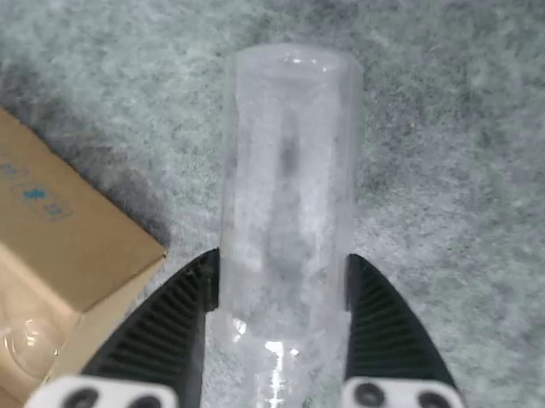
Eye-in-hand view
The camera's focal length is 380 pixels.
Point column 136, row 251 appears at a camera distance of 6.1 inches.
The distance between the lens and point column 491, row 213 is 5.1 inches.
The camera is separated from point column 471, row 294 by 5.5 inches.
The distance of point column 129, row 167 from point column 471, row 294 is about 5.7 inches.
Checking point column 129, row 167 against point column 484, row 331, the farther from the camera turns out to be point column 129, row 167.
When point column 523, row 54 and point column 158, row 61 are compared by distance to the camera, the closer is point column 523, row 54.
The direct distance between point column 136, row 251 and point column 491, row 213 works out to 5.2 inches.
